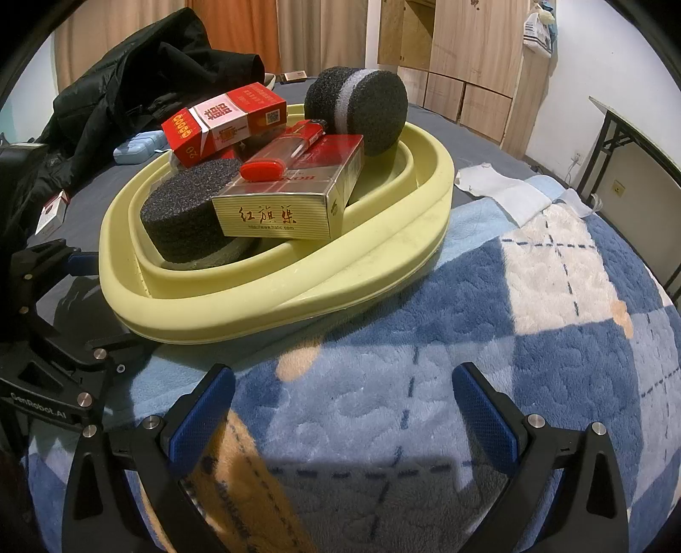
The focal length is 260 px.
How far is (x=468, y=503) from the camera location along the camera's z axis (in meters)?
0.079

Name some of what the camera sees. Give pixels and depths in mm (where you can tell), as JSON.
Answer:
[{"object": "red lighter", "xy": [304, 132], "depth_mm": 146}, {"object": "black jacket", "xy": [127, 72]}, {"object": "gold box", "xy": [277, 212], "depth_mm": 115}, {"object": "pale yellow basin", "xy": [272, 306], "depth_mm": 104}, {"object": "blue checked blanket", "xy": [531, 319], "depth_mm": 141}]

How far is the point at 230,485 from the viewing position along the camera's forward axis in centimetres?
8.4

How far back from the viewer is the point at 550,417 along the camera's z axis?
0.325 ft

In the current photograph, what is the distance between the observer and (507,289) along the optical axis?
0.157 m

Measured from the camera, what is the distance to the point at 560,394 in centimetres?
10.6

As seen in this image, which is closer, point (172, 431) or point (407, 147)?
point (172, 431)

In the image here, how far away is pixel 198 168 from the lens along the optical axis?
145 millimetres

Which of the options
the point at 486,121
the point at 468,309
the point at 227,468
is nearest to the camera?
the point at 227,468

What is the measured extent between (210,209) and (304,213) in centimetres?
5.2

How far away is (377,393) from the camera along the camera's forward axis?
0.378 ft

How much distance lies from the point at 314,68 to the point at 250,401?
7.529 ft

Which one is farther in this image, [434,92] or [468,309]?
[434,92]

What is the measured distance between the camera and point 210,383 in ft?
0.299

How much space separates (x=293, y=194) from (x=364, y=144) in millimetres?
99

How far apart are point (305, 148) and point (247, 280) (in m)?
0.082

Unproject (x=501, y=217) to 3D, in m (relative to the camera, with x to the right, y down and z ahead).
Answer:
(0.148, -0.068, 0.209)

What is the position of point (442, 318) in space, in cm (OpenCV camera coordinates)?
(5.7, 1.5, 14.2)
